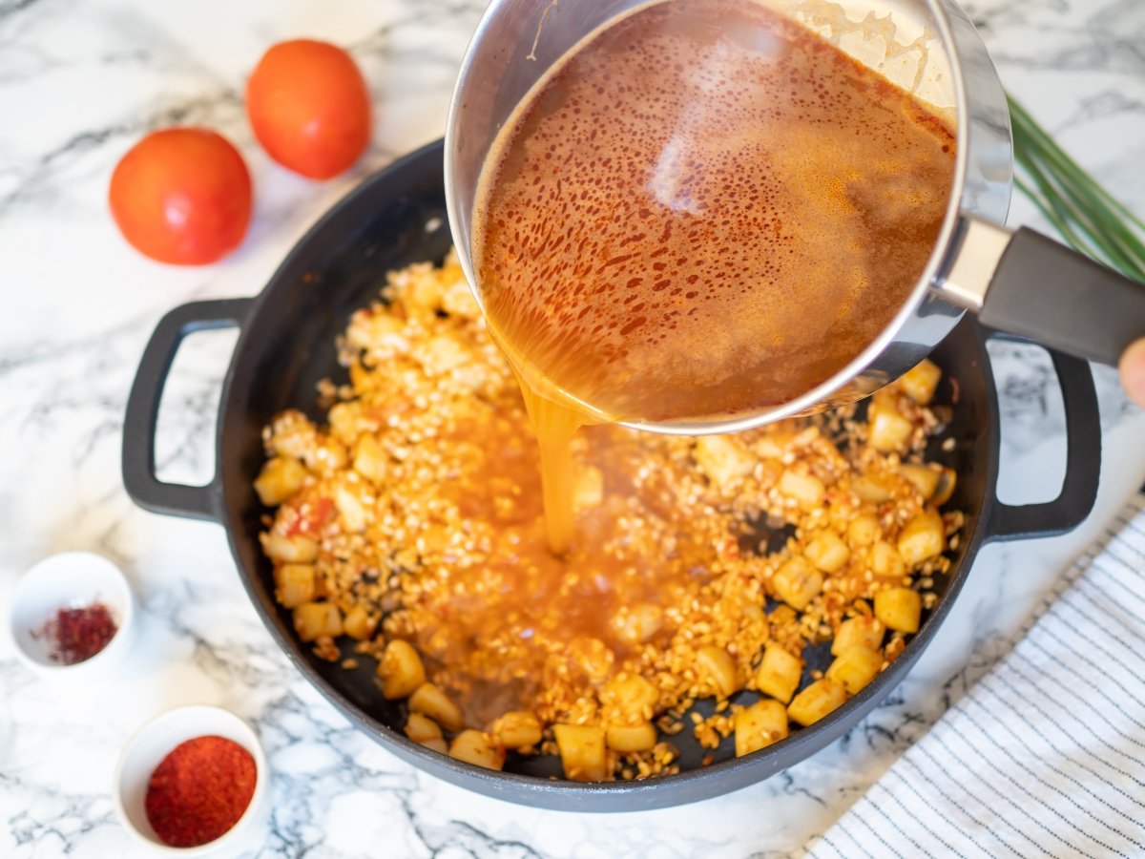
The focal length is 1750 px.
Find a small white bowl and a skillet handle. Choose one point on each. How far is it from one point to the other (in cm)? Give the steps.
Small white bowl: pixel (71, 594), depth ≈ 72.4 cm
Skillet handle: pixel (150, 412), depth ≈ 69.5 cm
Offset across the image ≈ 8.5 cm
Depth offset = 72.4 − 69.5 = 2.9 cm
Distance = √(offset across the image² + depth offset²) = √(8.5² + 2.9²) = 9.0 cm
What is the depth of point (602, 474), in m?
0.75
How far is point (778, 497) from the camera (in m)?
0.74
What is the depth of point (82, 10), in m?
0.87
